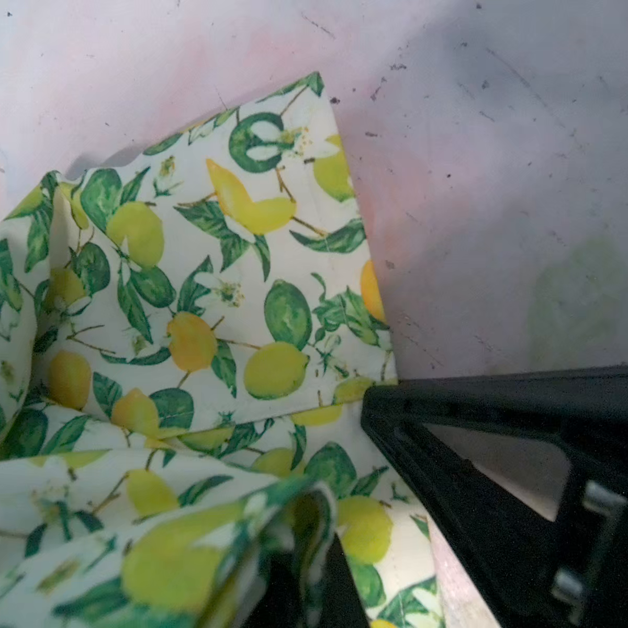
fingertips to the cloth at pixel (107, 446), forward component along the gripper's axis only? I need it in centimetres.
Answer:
3.7
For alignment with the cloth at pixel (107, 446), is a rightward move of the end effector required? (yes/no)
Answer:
No.
